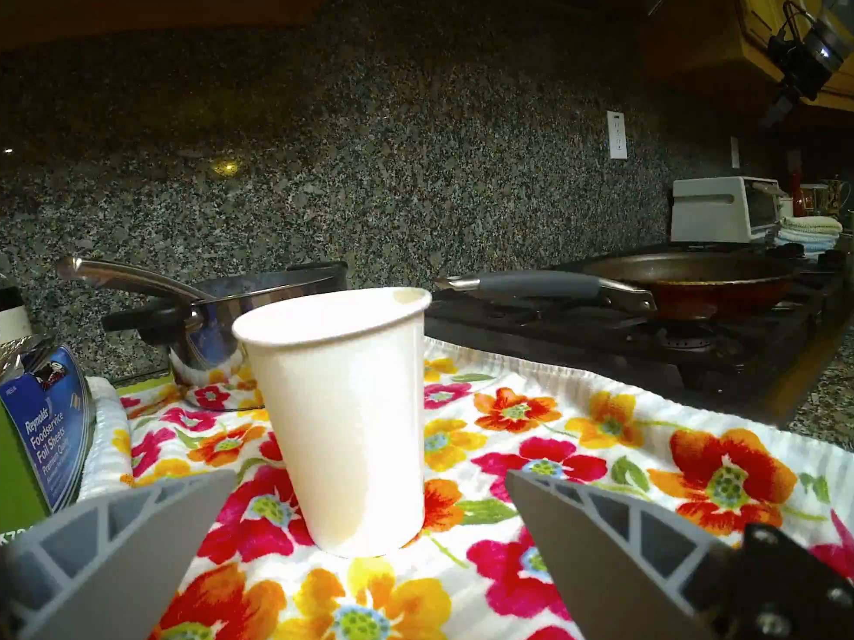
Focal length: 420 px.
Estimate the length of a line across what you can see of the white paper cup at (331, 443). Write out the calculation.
True size ≈ 12.3 cm
Edge pixels: (331, 292), (331, 552)
Apparent size = 552 - 292 = 260 px
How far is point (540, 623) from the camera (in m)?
0.137
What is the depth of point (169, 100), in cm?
50.8
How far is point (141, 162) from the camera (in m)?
0.510
